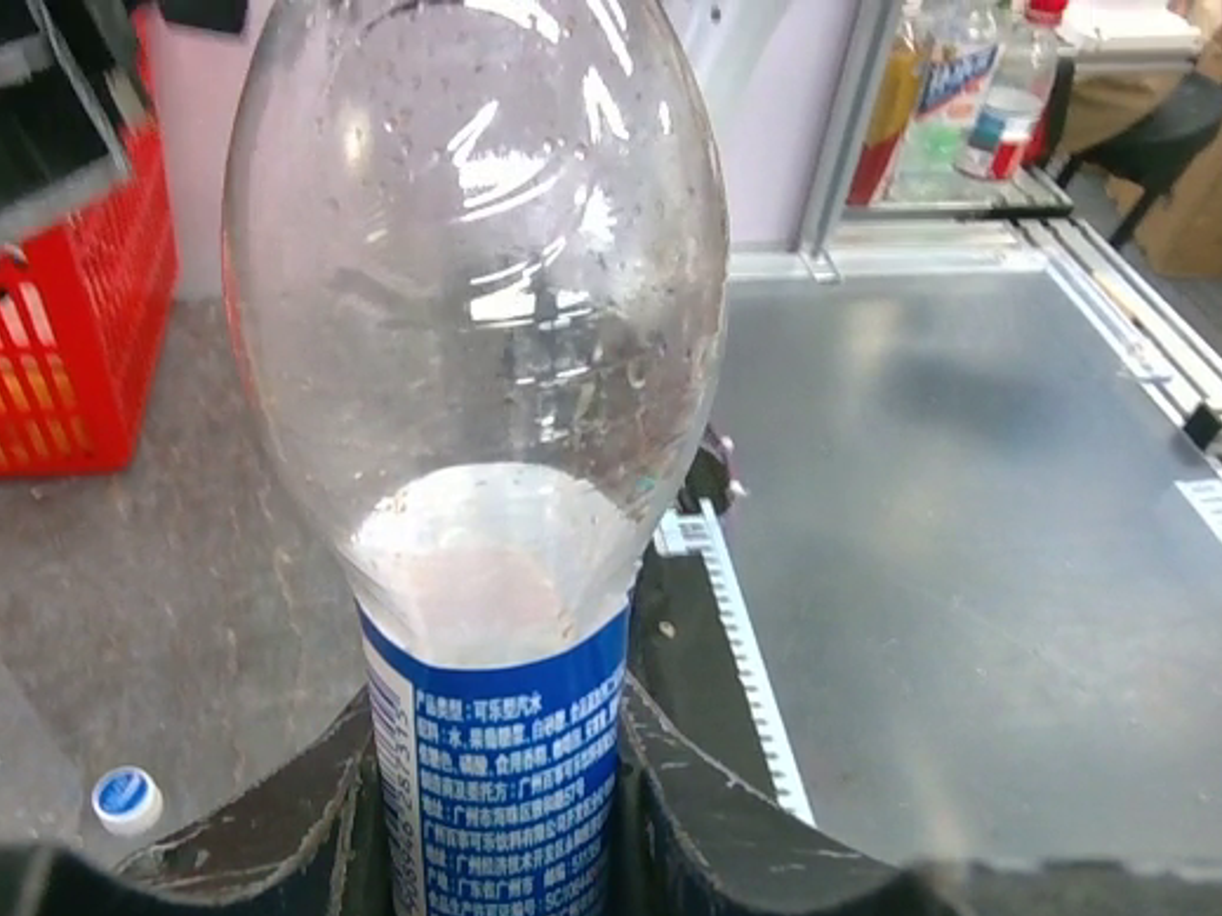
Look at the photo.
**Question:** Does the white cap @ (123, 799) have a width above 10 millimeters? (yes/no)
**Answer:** yes

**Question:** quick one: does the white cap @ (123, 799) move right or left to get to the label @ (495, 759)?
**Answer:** right

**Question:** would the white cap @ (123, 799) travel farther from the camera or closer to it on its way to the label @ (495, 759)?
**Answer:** closer

